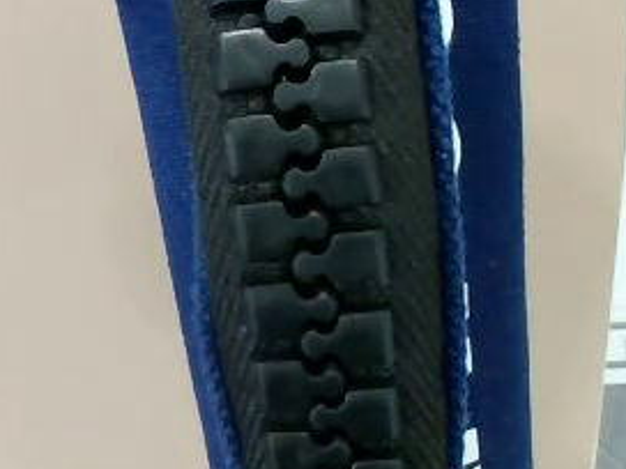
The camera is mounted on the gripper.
Input: What's the camera's distance to pixel (461, 21)? Reply in plain English.
Output: Maybe 13.9 cm.
Input: Distance of pixel (362, 300) from the lens? Reply in plain English.
Output: Approximately 6.7 cm.
Input: Report the depth value at pixel (362, 109). Reply in plain English.
Output: I'd estimate 6.3 cm.
Input: Pixel (81, 302) — depth? Reply in plain English.
Output: 37.7 cm, roughly.
Input: What's the depth to pixel (348, 49)? Reply in plain English.
Output: Roughly 6.4 cm from the viewpoint.
Input: What is the distance between pixel (461, 21) and pixel (5, 320), measured point to point? Reply in plain English.
Output: About 30.6 cm apart.
